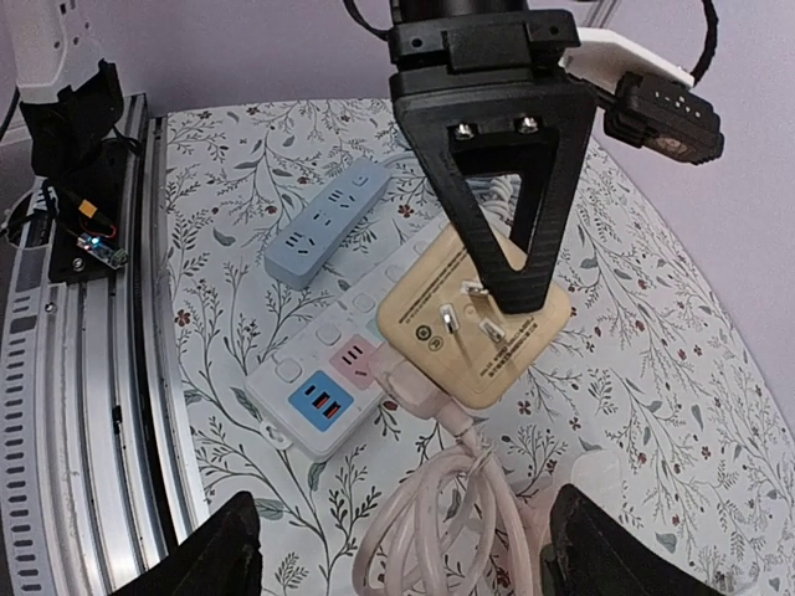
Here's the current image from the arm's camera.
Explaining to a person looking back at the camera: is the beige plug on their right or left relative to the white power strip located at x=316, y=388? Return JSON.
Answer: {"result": "left"}
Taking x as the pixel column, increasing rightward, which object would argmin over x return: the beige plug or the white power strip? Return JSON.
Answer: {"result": "the white power strip"}
